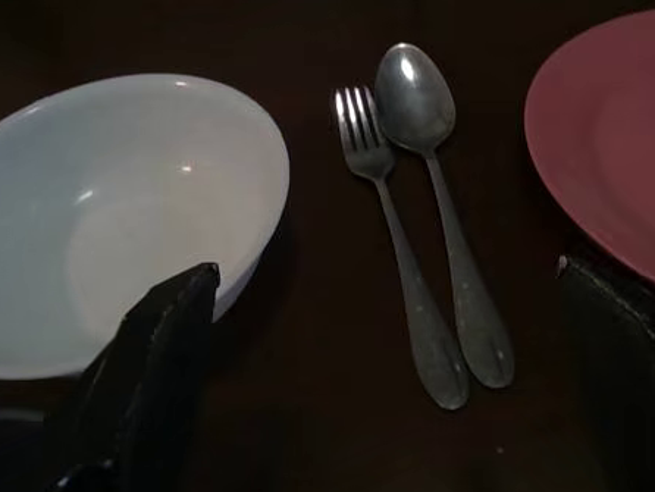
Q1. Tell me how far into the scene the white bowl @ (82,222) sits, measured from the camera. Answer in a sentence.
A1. Looking through the camera, the white bowl @ (82,222) is about 30 cm away.

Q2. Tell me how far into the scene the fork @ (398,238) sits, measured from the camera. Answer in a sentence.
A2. Looking through the camera, the fork @ (398,238) is about 27 cm away.

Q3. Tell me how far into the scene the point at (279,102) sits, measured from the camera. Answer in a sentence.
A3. Looking through the camera, the point at (279,102) is about 35 cm away.

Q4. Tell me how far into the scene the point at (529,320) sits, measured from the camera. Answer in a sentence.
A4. Looking through the camera, the point at (529,320) is about 24 cm away.

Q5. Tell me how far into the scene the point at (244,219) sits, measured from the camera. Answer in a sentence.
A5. Looking through the camera, the point at (244,219) is about 27 cm away.

